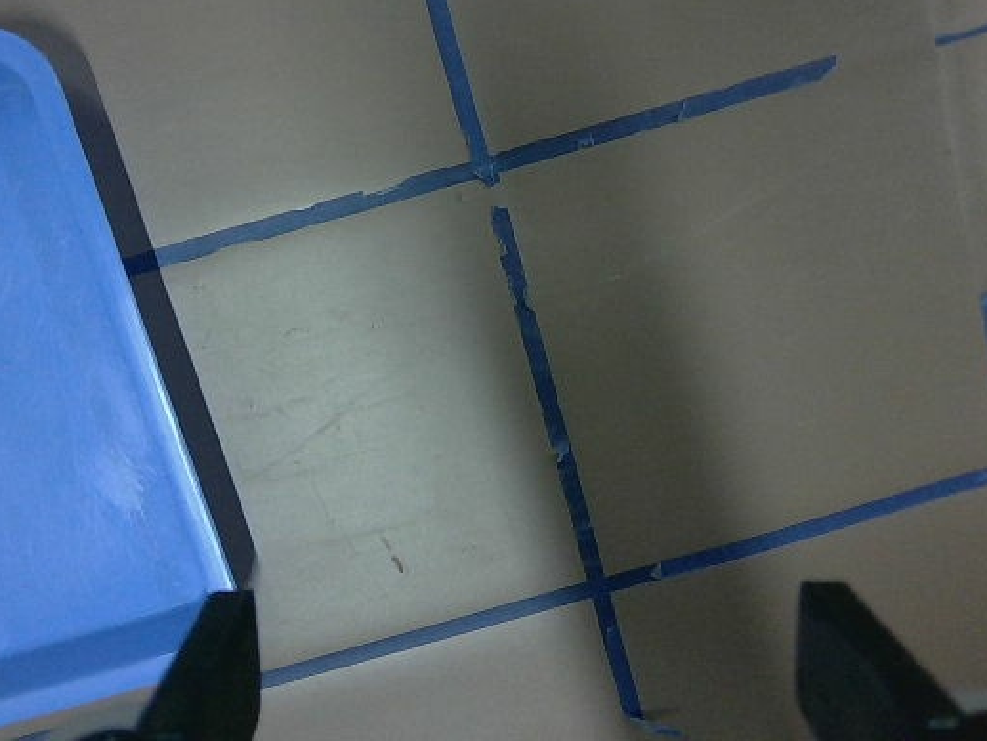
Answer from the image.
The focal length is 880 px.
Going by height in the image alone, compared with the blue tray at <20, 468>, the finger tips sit lower.
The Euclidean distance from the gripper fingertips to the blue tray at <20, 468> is 15.3 in.
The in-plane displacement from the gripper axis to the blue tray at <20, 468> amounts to 9.4 in left and 2.8 in down.
